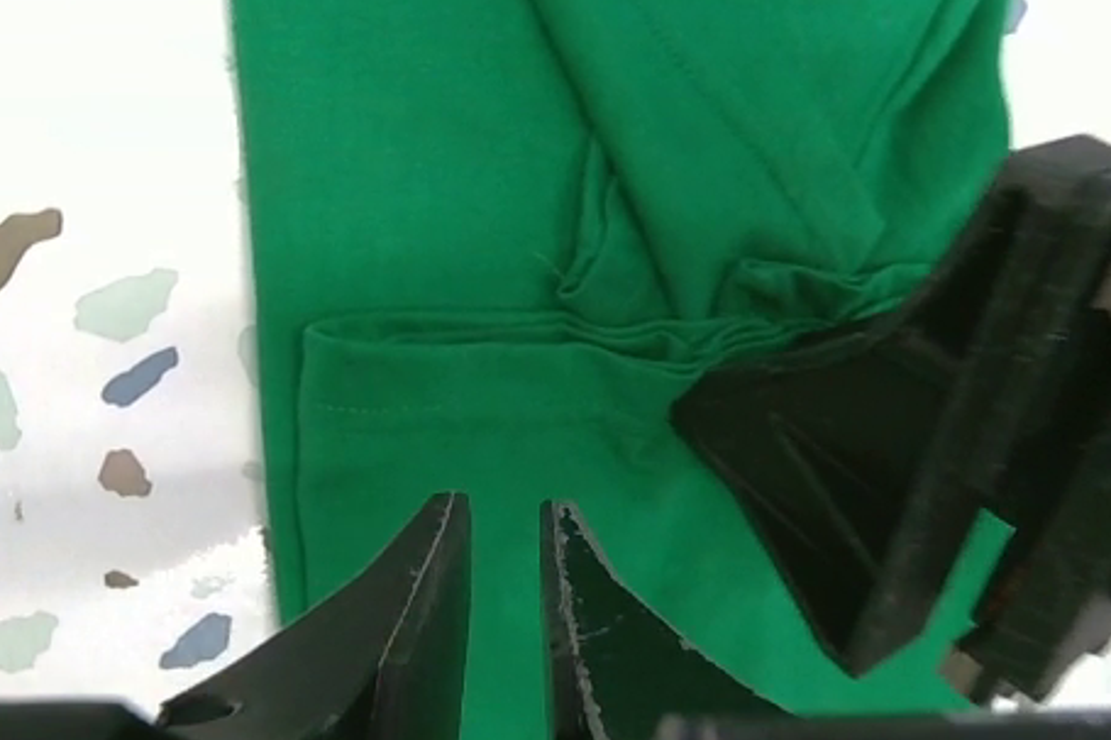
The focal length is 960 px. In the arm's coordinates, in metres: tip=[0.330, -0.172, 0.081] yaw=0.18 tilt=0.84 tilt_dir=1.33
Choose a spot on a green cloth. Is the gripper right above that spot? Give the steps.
Green cloth: at (618, 52)
Where the gripper would land: (389, 446)
Gap right in the image ≈ 0.056 m
Gap up in the image ≈ 0.088 m
Image right, in the arm's axes = (cos(yaw), sin(yaw)) = (cos(0.18), sin(0.18)) = (0.984, 0.179)
Image up, in the arm's axes = (-sin(yaw), cos(yaw)) = (-0.179, 0.984)
Move = gap right × image right + gap up × image up = 0.056 × (0.984, 0.179) + 0.088 × (-0.179, 0.984) = (0.039, 0.097) m
New position = tip + move = (0.330, -0.172) + (0.039, 0.097) = (0.369, -0.075) m
Length of the move = √(0.039² + 0.097²) = 0.105 m
Lined up (within 0.02 m)? 0.105 ≥ 0.02, so no
